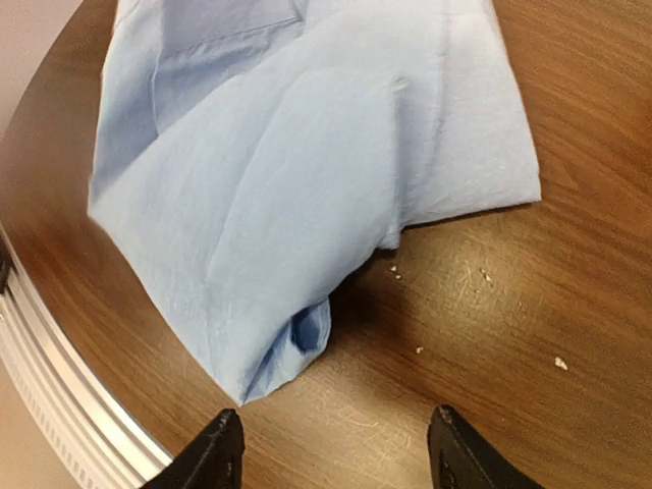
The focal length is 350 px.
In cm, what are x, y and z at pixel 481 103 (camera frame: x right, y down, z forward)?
(7.3, -6.8, 14.8)

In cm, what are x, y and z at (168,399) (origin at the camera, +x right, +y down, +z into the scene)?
(-10.9, 10.6, 19.9)

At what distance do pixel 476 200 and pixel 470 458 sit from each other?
12.2cm

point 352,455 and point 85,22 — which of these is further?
point 85,22

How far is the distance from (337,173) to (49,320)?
312 mm

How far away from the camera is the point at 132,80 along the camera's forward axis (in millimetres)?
169

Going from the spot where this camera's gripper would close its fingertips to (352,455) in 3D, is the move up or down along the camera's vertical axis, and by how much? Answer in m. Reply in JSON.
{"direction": "down", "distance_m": 0.060}

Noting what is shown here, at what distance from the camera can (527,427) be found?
140mm

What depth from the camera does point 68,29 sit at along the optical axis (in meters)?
0.37

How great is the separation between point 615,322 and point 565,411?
53 millimetres

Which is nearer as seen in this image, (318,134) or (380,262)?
(318,134)

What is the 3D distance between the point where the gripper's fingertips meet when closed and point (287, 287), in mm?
70

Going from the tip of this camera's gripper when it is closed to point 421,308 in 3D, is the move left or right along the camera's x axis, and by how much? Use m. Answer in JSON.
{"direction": "right", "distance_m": 0.043}

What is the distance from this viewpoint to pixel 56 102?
1.047 feet

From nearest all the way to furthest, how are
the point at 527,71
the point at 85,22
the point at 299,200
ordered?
1. the point at 299,200
2. the point at 527,71
3. the point at 85,22

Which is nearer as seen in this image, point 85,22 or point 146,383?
point 146,383

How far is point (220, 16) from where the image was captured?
0.597 ft

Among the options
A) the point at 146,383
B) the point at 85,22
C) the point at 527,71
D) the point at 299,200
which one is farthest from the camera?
the point at 85,22

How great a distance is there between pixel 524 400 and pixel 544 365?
2.1 centimetres

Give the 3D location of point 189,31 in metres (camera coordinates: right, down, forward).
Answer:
(-0.088, -0.132, 0.176)

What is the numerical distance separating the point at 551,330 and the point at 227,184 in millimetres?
174

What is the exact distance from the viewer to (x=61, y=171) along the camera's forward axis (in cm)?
28.1

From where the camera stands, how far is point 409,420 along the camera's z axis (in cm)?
15.8

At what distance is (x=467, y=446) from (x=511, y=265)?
11.1 cm

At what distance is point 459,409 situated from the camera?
15.2cm

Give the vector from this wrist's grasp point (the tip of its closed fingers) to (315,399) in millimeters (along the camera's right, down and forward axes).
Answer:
(-10, 30, 80)

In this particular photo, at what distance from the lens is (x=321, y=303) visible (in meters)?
0.15
